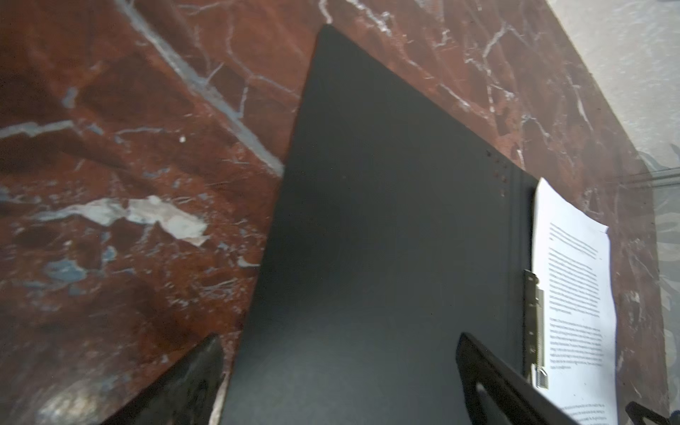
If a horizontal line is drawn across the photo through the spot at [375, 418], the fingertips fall above it.
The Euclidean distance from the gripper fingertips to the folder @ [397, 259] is 86 millimetres.
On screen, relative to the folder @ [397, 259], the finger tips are lower.
